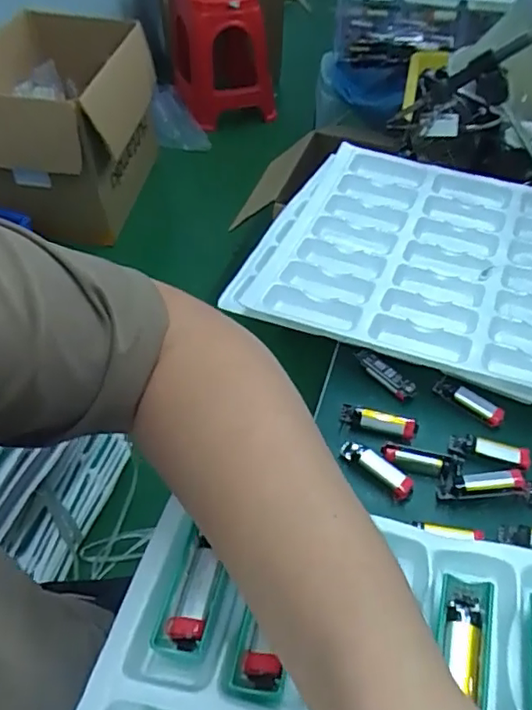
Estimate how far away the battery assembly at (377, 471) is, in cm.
48.0
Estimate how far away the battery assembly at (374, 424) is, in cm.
50.9
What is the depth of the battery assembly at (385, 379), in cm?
54.5
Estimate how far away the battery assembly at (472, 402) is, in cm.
53.4
